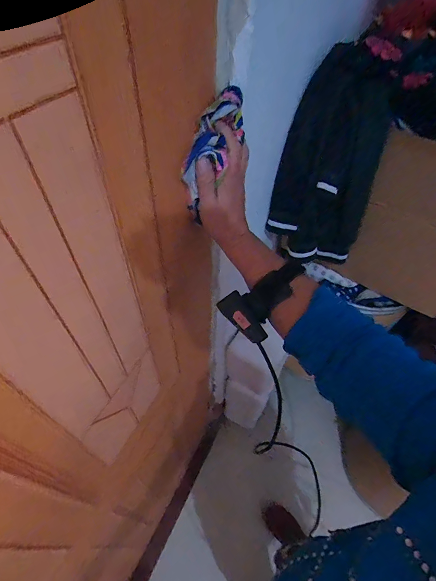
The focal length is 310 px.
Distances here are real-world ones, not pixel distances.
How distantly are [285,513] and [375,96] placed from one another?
4.131 feet

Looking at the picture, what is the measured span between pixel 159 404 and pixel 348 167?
62.9 cm

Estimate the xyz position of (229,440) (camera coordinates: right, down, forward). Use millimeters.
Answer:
(45, 579, 1216)

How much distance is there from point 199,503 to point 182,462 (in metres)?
0.146

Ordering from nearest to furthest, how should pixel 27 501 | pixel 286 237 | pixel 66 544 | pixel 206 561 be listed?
pixel 27 501 < pixel 66 544 < pixel 286 237 < pixel 206 561

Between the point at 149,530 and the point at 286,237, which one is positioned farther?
the point at 149,530

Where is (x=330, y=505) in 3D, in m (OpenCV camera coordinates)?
(0.406, 0.771, 1.131)

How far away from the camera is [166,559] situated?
3.413 ft

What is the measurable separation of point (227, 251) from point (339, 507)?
117.0 centimetres

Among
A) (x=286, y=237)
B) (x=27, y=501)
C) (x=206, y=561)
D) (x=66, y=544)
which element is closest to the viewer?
(x=27, y=501)

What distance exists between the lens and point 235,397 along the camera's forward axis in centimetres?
108.1

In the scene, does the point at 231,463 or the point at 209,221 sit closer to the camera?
the point at 209,221

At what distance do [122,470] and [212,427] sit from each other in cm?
74.0

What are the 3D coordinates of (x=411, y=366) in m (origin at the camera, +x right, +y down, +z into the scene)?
(0.179, 0.070, 0.291)

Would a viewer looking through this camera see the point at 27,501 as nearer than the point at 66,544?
Yes

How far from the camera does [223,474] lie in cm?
118.3

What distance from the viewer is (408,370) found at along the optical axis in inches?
11.44

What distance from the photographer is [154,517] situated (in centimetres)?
107.0

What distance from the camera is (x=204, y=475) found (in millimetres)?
1173

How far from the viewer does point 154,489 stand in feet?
3.603

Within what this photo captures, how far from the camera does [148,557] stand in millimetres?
1030

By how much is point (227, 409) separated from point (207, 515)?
358 mm

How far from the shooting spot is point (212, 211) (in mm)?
366
